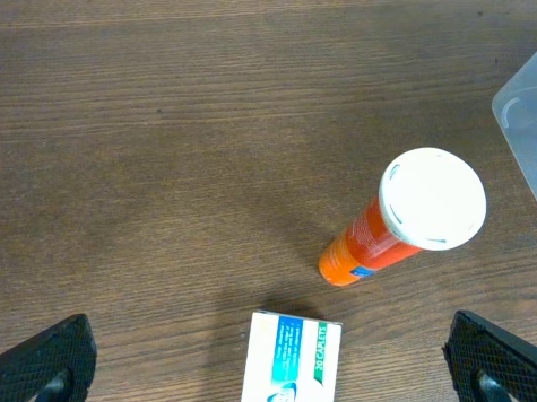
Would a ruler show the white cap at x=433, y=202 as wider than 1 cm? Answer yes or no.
yes

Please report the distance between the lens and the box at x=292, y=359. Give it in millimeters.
199 mm

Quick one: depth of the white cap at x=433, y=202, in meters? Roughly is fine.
0.12 m

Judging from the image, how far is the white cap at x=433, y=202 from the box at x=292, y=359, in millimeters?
125 mm

